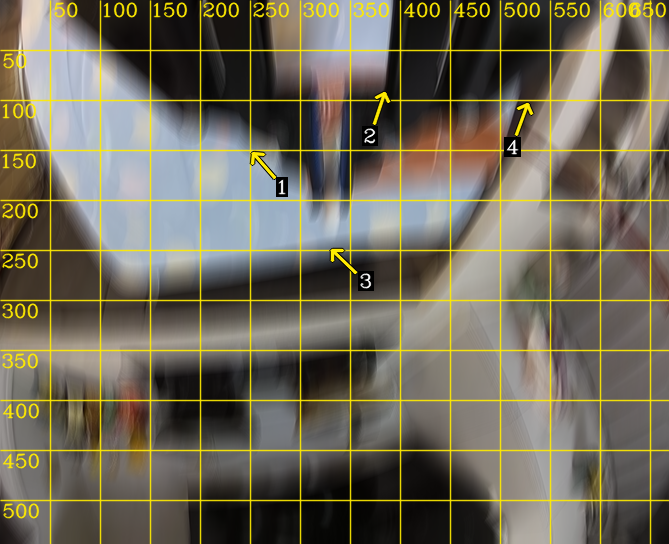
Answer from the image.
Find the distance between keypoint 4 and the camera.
12.5 inches
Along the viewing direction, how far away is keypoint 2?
2.3 inches
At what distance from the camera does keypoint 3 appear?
17.1 inches
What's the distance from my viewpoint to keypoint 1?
11.5 inches
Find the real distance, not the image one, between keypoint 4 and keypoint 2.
19.1 inches
